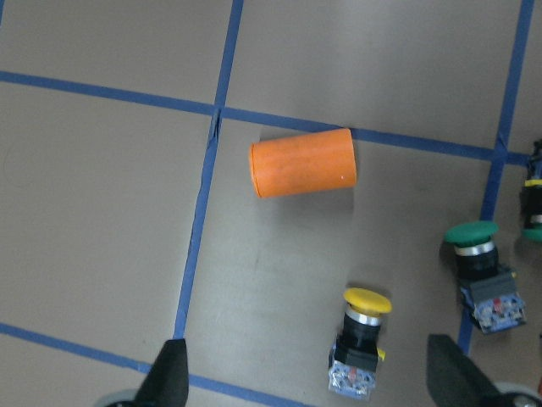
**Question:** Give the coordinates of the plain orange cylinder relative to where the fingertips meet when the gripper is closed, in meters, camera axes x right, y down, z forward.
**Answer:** (0.020, -0.090, 0.134)

